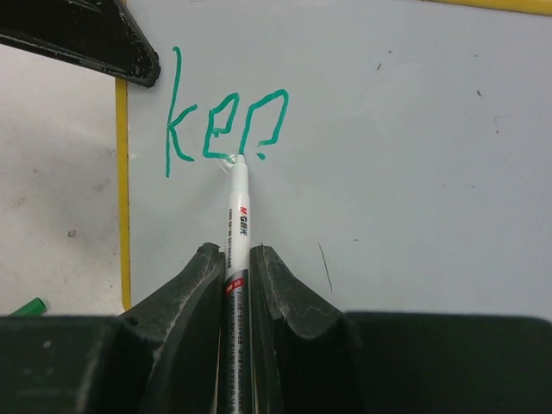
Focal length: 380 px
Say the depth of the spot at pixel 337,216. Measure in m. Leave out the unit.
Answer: 0.203
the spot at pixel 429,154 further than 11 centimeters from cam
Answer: Yes
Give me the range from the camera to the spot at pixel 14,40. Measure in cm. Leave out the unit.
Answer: 14.7
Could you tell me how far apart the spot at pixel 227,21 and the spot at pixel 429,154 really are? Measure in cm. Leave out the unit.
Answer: 11.3
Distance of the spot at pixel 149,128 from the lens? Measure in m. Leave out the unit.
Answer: 0.185
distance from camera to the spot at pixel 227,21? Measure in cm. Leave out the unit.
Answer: 16.3
